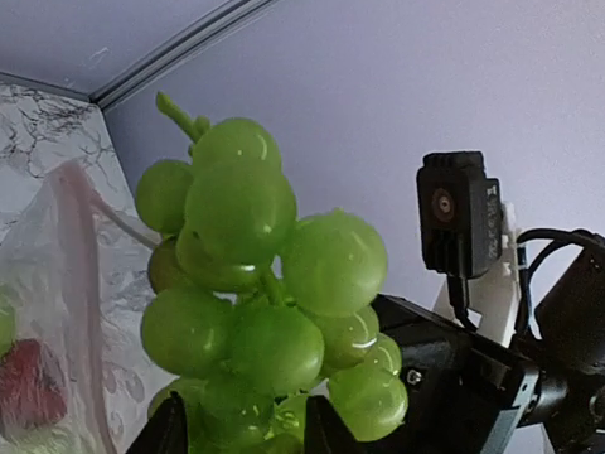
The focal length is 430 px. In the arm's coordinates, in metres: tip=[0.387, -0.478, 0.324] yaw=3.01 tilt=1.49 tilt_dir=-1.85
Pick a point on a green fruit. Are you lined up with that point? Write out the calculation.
Green fruit: at (335, 255)
Going straight down, the gripper lands at: (245, 415)
Gap right in the image ≈ -0.020 m (measured parallel to the ground, though from here the point appears right of the landing spot)
Gap up in the image ≈ 0.017 m
Image right, in the arm's axes = (cos(yaw), sin(yaw)) = (cos(3.01), sin(3.01)) = (-0.991, 0.131)
Image up, in the arm's axes = (-sin(yaw), cos(yaw)) = (-0.131, -0.991)
Move = gap right · image right + gap up · image up = -0.020 · (-0.991, 0.131) + 0.017 · (-0.131, -0.991) = (0.018, -0.019) m
New position = tip + move = (0.387, -0.478) + (0.018, -0.019) = (0.405, -0.497) m
Length of the move = √(0.018² + (-0.019)²) = 0.026 m
Lined up (within 0.02 m)? 0.026 ≥ 0.02, so no
